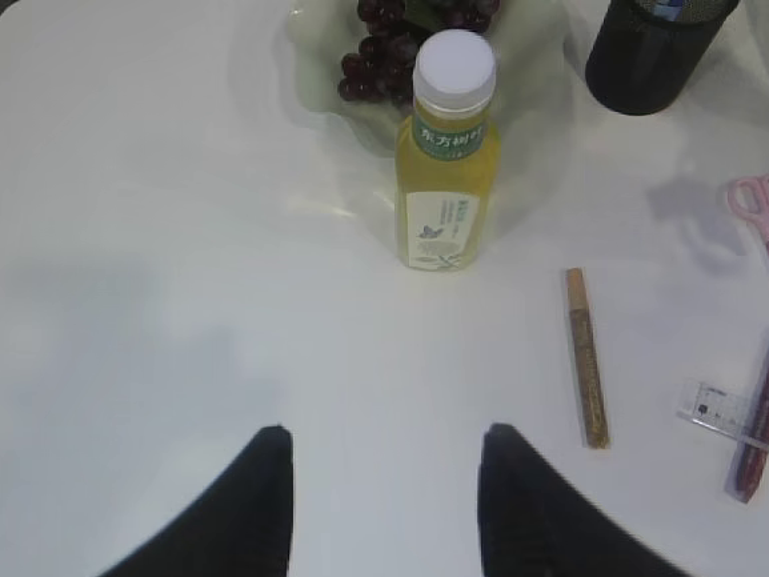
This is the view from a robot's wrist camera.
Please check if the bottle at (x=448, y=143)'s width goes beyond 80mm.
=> No.
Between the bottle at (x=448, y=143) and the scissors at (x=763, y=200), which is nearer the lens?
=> bottle
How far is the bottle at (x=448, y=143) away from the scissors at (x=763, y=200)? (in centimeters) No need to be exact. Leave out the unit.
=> 30
